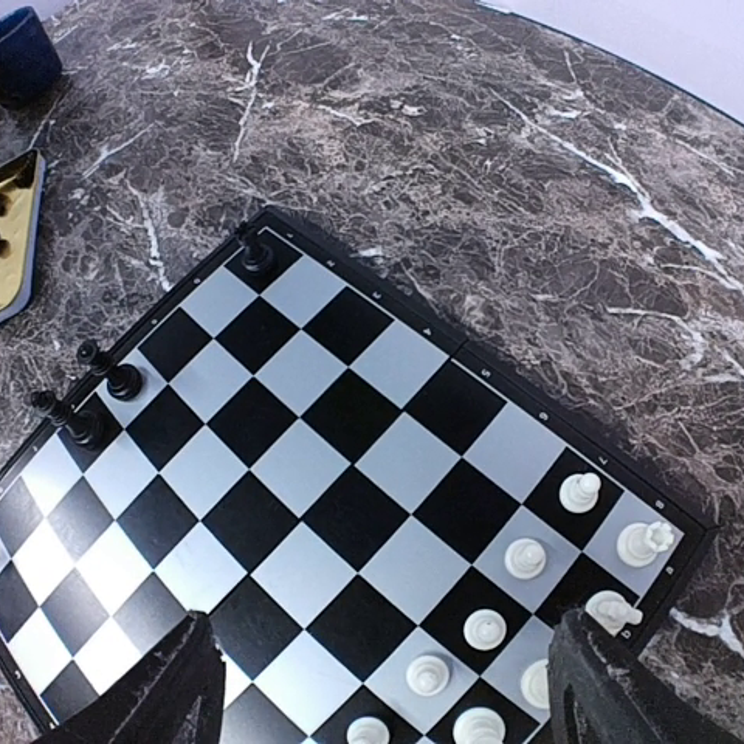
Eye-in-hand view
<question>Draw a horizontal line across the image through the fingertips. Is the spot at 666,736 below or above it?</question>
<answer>below</answer>
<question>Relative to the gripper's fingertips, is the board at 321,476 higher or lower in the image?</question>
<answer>higher</answer>
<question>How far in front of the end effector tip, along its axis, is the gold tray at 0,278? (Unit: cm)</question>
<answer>around 25.3 centimeters</answer>
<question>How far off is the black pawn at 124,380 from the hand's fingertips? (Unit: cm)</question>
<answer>around 19.9 centimeters</answer>
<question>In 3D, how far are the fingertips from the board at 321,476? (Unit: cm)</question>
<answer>around 12.7 centimeters</answer>
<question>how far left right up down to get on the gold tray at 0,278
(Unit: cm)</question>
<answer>28.4 centimeters left, 1.4 centimeters up</answer>
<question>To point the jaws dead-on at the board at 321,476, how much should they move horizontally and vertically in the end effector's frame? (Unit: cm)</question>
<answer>2.7 centimeters left, 4.5 centimeters down</answer>
